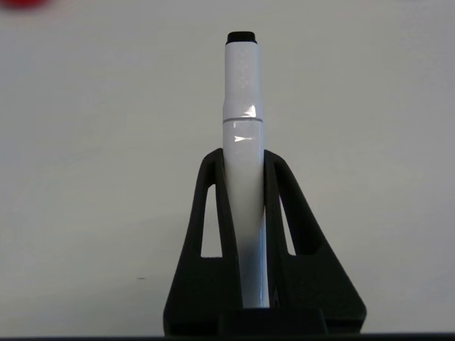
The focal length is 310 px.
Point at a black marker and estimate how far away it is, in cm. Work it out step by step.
Position in the image: (243, 142)
Edges: (224, 172), (263, 171)
Apparent size = sqrt((263 - 224)^2 + (172 - 171)^2) = 39 px
Physical size: about 1.4 cm
Distance from the camera = focal length * physical size / apparent size = 310 * 1.4 / 39 = 11.1 cm
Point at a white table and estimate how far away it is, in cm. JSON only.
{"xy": [33, 189], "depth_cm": 18.4}
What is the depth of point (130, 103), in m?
0.206
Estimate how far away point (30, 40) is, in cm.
21.4
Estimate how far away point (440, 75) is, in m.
0.233
